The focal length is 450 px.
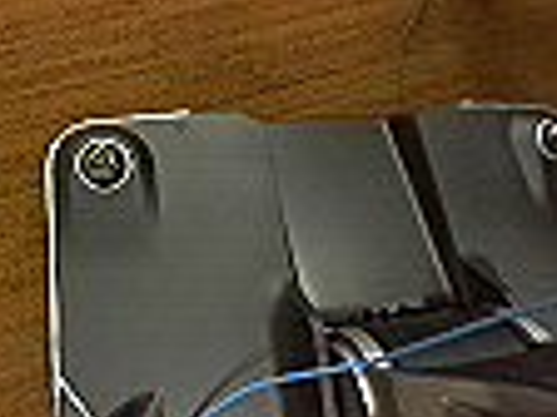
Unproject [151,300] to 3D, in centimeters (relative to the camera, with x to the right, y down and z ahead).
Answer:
(-11.8, 8.6, 40.9)

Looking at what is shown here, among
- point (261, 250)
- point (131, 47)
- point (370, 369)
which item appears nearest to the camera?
point (370, 369)

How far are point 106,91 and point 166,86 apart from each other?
8.7 cm

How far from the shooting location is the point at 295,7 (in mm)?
843

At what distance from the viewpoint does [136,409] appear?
0.345 feet

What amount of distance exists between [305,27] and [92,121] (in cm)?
54.1

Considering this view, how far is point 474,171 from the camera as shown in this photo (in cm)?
57.5

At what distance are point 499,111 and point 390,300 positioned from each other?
290mm

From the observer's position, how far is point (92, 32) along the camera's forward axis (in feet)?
2.46

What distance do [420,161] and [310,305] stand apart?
233 millimetres

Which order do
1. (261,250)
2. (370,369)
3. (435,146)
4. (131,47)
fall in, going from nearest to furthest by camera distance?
(370,369) < (261,250) < (435,146) < (131,47)

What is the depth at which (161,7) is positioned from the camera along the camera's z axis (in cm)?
83.7

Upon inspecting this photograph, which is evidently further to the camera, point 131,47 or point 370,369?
point 131,47

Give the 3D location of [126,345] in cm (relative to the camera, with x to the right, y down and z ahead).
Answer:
(-13.7, 12.4, 39.3)

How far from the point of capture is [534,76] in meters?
0.78

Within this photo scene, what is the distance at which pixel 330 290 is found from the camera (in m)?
0.48

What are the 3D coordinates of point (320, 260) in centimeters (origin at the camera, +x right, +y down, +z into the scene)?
(4.4, 5.6, 49.3)

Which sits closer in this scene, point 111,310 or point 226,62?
point 111,310

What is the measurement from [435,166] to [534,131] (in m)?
0.16

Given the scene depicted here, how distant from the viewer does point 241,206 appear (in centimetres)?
46.3

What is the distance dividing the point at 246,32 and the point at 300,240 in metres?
0.54

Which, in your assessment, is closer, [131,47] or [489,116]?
[489,116]

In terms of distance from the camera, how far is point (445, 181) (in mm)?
557
